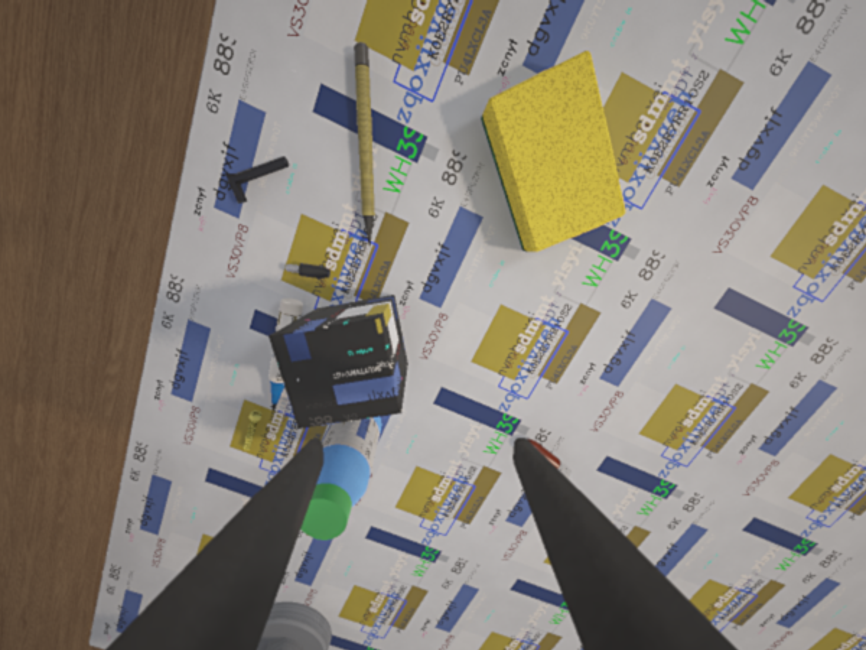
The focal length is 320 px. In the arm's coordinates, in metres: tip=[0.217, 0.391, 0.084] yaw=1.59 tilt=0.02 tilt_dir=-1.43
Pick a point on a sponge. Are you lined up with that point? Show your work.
Sponge: at (554, 153)
Where the gripper would land: (421, 349)
Error right in the picture ≈ 0.085 m
Error up in the picture ≈ 0.136 m
Picture right, in the arm's axes = (cos(yaw), sin(yaw)) = (cos(1.59), sin(1.59)) = (-0.019, 1.000)
Picture up, in the arm's axes = (-sin(yaw), cos(yaw)) = (-1.000, -0.019)
Move = error right × picture right + error up × picture up = 0.085 × (-0.019, 1.000) + 0.136 × (-1.000, -0.019) = (-0.138, 0.082) m
New position = tip + move = (0.217, 0.391) + (-0.138, 0.082) = (0.079, 0.473) m
Distance to move = √((-0.138)² + 0.082²) = 0.161 m
Lined up (within 0.02 m)? 0.161 ≥ 0.02, so no
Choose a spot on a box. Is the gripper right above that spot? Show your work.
Box: at (344, 363)
Where the gripper would land: (421, 349)
Error right in the picture ≈ -0.043 m
Error up in the picture ≈ 0.020 m (as if seen from straight overhead; perspective puts the point's pixel below the landing spot)
Picture right, in the arm's axes = (cos(yaw), sin(yaw)) = (cos(1.59), sin(1.59)) = (-0.019, 1.000)
Picture up, in the arm's axes = (-sin(yaw), cos(yaw)) = (-1.000, -0.019)
Move = error right × picture right + error up × picture up = -0.043 × (-0.019, 1.000) + 0.020 × (-1.000, -0.019) = (-0.019, -0.043) m
New position = tip + move = (0.217, 0.391) + (-0.019, -0.043) = (0.198, 0.348) m
Distance to move = √((-0.019)² + (-0.043)²) = 0.047 m
Lined up (within 0.02 m)? 0.047 ≥ 0.02, so no
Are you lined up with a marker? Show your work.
Marker: at (286, 317)
Where the gripper would land: (421, 349)
Error right in the picture ≈ -0.102 m
Error up in the picture ≈ 0.032 m
Picture right, in the arm's axes = (cos(yaw), sin(yaw)) = (cos(1.59), sin(1.59)) = (-0.019, 1.000)
Picture up, in the arm's axes = (-sin(yaw), cos(yaw)) = (-1.000, -0.019)
Move = error right × picture right + error up × picture up = -0.102 × (-0.019, 1.000) + 0.032 × (-1.000, -0.019) = (-0.030, -0.103) m
New position = tip + move = (0.217, 0.391) + (-0.030, -0.103) = (0.187, 0.288) m
Distance to move = √((-0.030)² + (-0.103)²) = 0.107 m
Lined up (within 0.02 m)? 0.107 ≥ 0.02, so no
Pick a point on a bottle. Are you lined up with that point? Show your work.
Bottle: at (342, 475)
Where the gripper would land: (421, 349)
Error right in the picture ≈ -0.049 m
Error up in the picture ≈ -0.055 m
Picture right, in the arm's axes = (cos(yaw), sin(yaw)) = (cos(1.59), sin(1.59)) = (-0.019, 1.000)
Picture up, in the arm's axes = (-sin(yaw), cos(yaw)) = (-1.000, -0.019)
Move = error right × picture right + error up × picture up = -0.049 × (-0.019, 1.000) + (-0.055) × (-1.000, -0.019) = (0.056, -0.048) m
New position = tip + move = (0.217, 0.391) + (0.056, -0.048) = (0.273, 0.343) m
Distance to move = √(0.056² + (-0.048)²) = 0.074 m
Lined up (within 0.02 m)? 0.074 ≥ 0.02, so no
